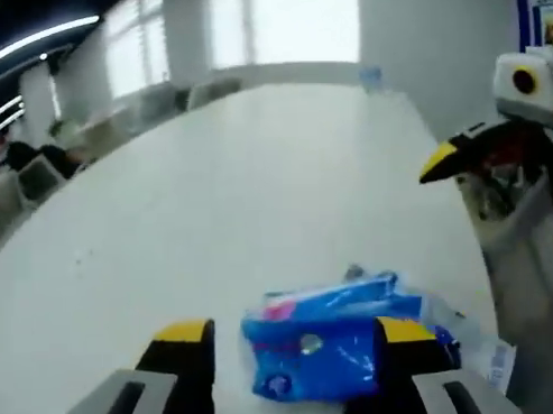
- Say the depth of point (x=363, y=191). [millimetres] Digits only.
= 383
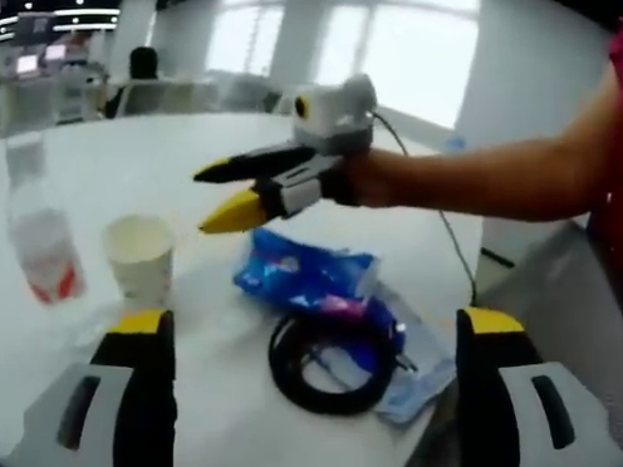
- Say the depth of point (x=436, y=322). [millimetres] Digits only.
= 296
